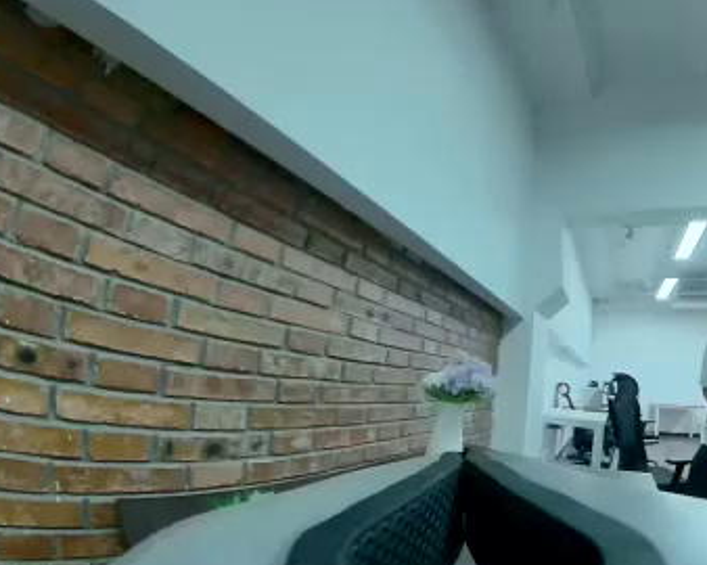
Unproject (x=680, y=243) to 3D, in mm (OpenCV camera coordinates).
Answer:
(3901, -543, 2511)

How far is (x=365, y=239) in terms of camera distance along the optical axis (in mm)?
915

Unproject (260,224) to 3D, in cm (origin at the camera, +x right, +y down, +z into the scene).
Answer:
(-20.0, -12.1, 69.1)

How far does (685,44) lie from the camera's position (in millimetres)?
1058

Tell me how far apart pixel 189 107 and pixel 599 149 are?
2.271m

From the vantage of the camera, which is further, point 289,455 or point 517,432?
point 517,432

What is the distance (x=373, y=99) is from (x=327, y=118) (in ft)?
0.593

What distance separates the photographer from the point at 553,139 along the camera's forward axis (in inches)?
73.41

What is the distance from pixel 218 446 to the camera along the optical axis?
592 mm

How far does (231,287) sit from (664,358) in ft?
20.001

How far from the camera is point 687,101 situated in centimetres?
122.4

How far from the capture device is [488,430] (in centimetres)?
151.1

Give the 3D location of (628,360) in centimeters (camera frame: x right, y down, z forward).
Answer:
(451.1, 134.6, 387.6)

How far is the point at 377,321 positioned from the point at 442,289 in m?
0.396

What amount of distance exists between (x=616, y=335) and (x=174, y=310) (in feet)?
19.741

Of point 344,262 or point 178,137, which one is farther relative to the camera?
point 344,262

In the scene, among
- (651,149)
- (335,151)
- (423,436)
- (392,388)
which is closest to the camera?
(335,151)

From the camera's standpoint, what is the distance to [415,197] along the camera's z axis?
865 mm

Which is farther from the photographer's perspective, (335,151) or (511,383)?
(511,383)

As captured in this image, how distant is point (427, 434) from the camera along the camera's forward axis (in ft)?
3.597

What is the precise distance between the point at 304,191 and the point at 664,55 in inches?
102.20

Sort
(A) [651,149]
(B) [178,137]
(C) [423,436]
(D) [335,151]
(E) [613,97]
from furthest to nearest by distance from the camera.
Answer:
(E) [613,97]
(A) [651,149]
(C) [423,436]
(D) [335,151]
(B) [178,137]

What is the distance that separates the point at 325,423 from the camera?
0.780 meters
